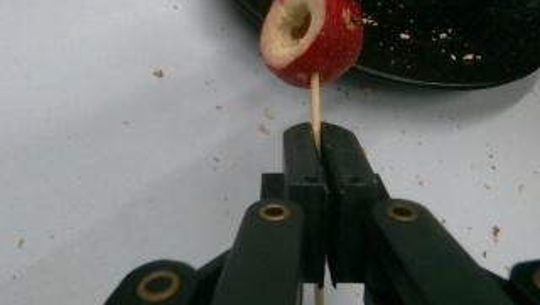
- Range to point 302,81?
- about 9.6 centimetres
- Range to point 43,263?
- about 11.8 centimetres
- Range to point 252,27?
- about 19.0 centimetres
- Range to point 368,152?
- about 15.8 centimetres
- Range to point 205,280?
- about 6.4 centimetres
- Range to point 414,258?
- about 5.7 centimetres
